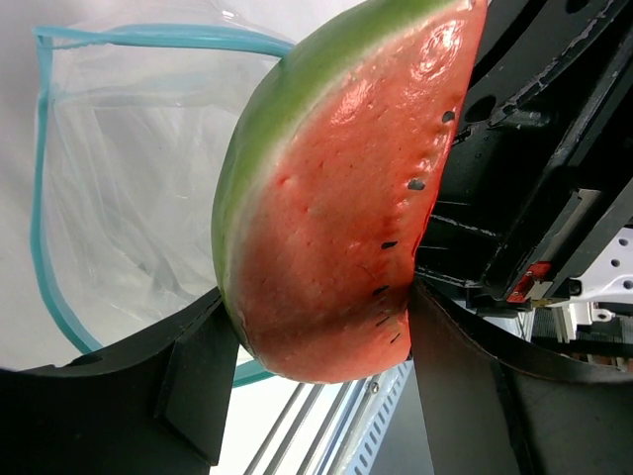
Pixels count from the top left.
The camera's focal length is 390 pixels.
> Which object has less sideways clearance from the picture's left border, the watermelon slice at pixel 328,187 or the light blue zip strip at pixel 201,37? Answer in JSON.
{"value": "the light blue zip strip"}
> To put the light blue zip strip at pixel 201,37 at the image centre by turning the camera, should the camera turn right or left? Answer in JSON.
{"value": "left"}
> If both were identical tools, which would look larger to this wrist camera, the watermelon slice at pixel 328,187 or the light blue zip strip at pixel 201,37? Answer in JSON.
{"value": "the watermelon slice"}
